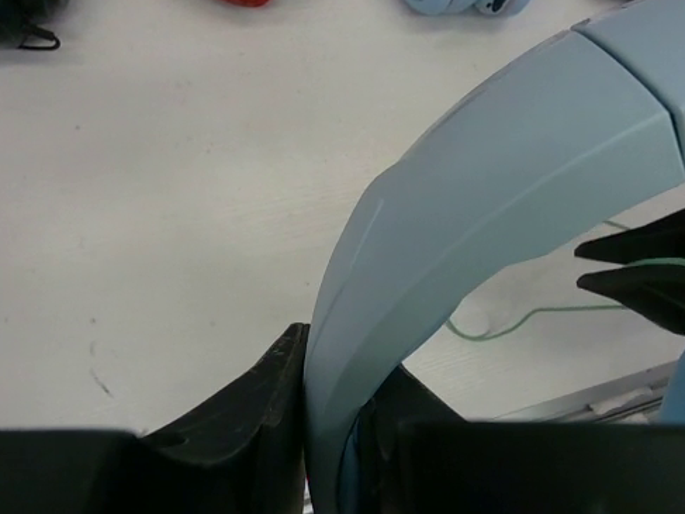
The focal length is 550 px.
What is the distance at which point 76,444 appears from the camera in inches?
1.31

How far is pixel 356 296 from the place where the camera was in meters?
0.090

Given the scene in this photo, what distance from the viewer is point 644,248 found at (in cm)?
34.4

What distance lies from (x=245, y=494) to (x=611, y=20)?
75mm

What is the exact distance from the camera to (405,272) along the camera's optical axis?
0.080m

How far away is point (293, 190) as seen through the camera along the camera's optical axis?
18.77 inches

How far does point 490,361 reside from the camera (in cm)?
51.1

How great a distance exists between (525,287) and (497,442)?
520 mm

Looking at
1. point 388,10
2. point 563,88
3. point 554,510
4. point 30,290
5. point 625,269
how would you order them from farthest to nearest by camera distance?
1. point 388,10
2. point 30,290
3. point 625,269
4. point 563,88
5. point 554,510

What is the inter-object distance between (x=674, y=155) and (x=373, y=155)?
43.8 centimetres

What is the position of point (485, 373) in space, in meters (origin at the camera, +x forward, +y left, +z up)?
(0.509, -0.135, -0.110)

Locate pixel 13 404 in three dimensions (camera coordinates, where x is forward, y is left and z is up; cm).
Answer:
(41.6, 25.0, -11.2)

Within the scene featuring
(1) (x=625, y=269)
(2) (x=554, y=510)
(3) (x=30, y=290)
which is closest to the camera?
(2) (x=554, y=510)

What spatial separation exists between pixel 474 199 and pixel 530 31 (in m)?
0.542

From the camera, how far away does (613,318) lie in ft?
1.791

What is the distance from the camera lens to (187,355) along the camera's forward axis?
44.8 centimetres

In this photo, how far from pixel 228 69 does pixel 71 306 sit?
231 mm

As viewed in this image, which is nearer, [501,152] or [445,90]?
[501,152]

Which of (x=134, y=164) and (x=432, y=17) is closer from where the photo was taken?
(x=134, y=164)

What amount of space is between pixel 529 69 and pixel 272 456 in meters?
0.067

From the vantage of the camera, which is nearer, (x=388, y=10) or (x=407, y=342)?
(x=407, y=342)

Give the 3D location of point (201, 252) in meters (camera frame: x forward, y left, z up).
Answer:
(0.456, 0.116, 0.003)

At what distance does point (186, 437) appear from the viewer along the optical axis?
2.86 inches
